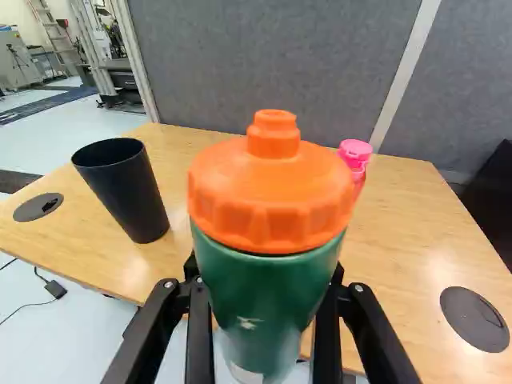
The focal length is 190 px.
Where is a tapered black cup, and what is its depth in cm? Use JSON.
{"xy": [114, 166], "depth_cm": 24.3}
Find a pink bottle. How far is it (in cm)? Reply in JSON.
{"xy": [354, 151], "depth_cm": 28.4}
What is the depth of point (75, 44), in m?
5.064
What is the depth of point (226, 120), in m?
0.732
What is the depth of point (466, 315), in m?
0.272
